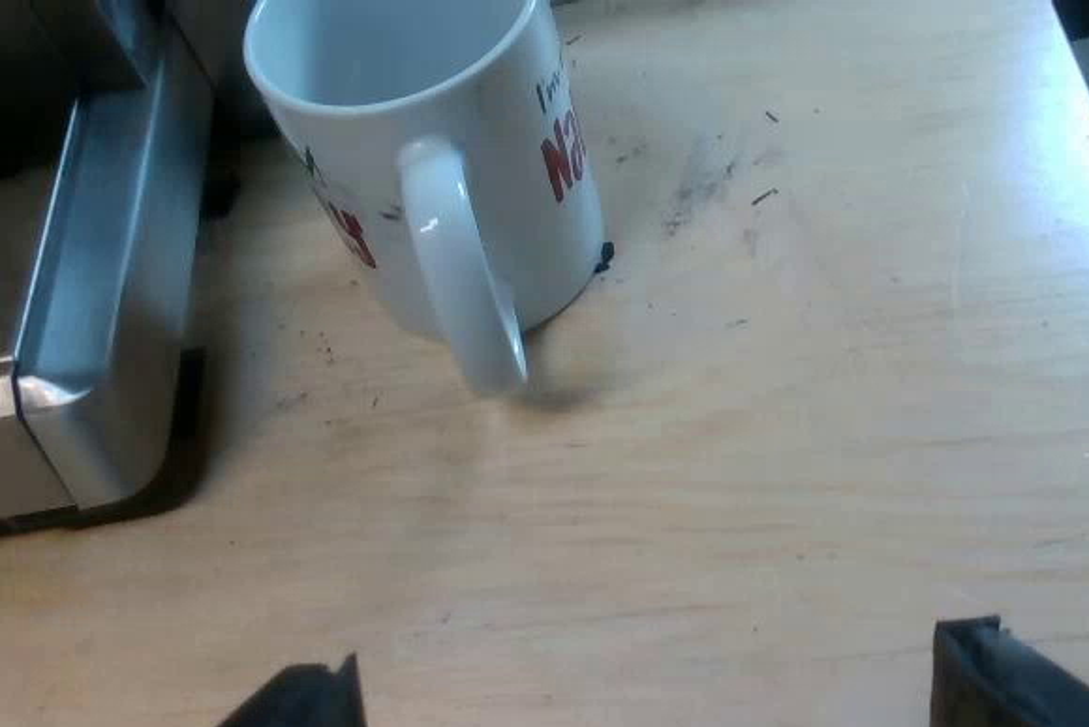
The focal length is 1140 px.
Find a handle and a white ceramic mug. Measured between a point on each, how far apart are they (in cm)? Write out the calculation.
Handle: at (466, 273), depth ≈ 28.4 cm
White ceramic mug: at (404, 158), depth ≈ 29.5 cm
Gap in the image plane ≈ 3.6 cm
Depth gap = 29.5 − 28.4 = 1.1 cm
Straight-line distance = √(gap in the image plane² + depth gap²) = √(3.6² + 1.1²) = 3.8 cm
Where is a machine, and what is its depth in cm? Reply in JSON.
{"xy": [92, 299], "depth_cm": 33.1}
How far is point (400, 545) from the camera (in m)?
0.330
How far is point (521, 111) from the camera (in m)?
0.305
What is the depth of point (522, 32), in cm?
29.5
